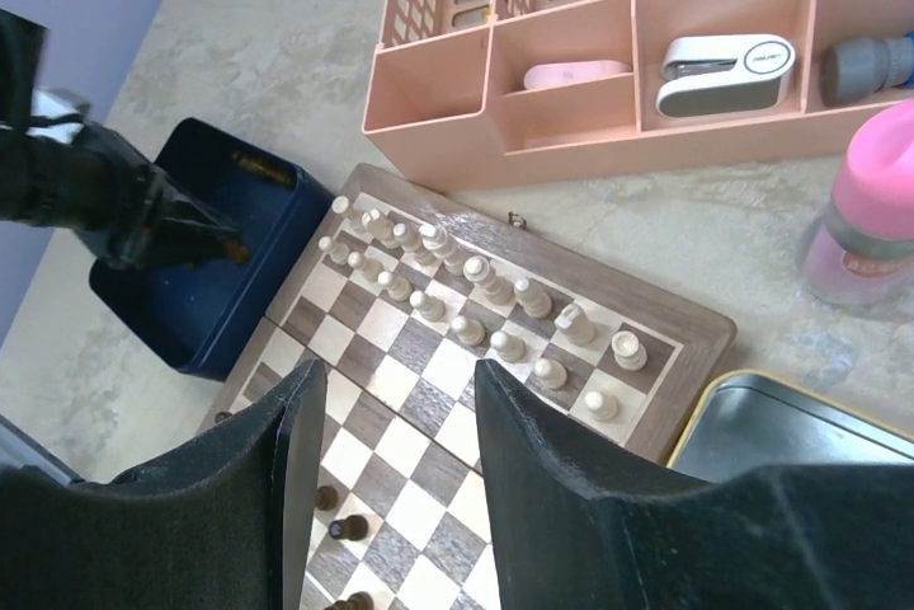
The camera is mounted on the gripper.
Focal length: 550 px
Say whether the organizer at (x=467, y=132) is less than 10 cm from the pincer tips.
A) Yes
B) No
B
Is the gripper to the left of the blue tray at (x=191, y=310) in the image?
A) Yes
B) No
B
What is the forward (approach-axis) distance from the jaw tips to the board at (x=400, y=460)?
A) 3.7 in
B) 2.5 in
B
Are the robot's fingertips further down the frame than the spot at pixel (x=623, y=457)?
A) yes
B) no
B
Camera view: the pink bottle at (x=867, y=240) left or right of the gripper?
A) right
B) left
A
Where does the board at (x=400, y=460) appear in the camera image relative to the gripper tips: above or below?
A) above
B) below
B
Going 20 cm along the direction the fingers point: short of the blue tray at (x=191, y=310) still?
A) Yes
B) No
A
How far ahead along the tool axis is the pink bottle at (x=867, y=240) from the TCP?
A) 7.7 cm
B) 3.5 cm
A
